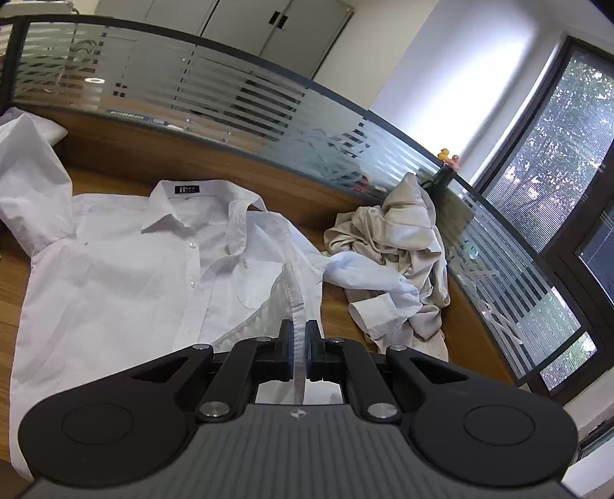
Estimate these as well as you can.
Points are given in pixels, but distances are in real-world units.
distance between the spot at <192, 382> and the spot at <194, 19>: 2.565 metres
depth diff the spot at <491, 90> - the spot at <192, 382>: 1.283 metres
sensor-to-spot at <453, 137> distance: 1.561 metres
